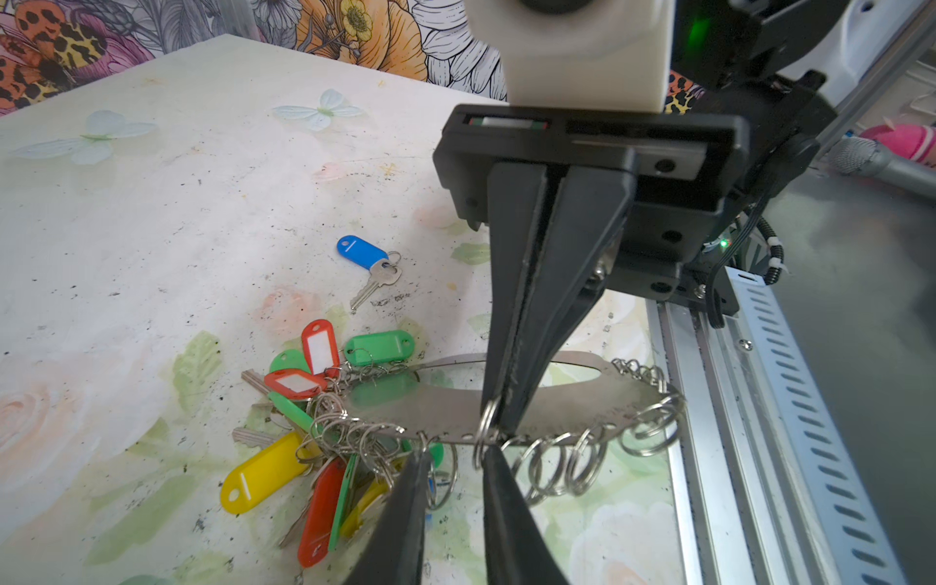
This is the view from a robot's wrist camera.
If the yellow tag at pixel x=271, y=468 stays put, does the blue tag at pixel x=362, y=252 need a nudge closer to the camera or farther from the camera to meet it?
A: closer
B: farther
A
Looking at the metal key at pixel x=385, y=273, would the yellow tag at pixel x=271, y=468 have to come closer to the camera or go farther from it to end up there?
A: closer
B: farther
B
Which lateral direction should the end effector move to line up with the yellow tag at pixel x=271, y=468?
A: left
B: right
A
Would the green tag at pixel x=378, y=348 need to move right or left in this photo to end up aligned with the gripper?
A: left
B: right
B
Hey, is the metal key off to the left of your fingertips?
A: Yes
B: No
A
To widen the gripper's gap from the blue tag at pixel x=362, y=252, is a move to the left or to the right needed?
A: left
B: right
B
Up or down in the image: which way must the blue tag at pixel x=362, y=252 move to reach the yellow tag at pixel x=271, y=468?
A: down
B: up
A
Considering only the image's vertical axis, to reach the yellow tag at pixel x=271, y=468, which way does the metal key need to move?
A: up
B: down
B
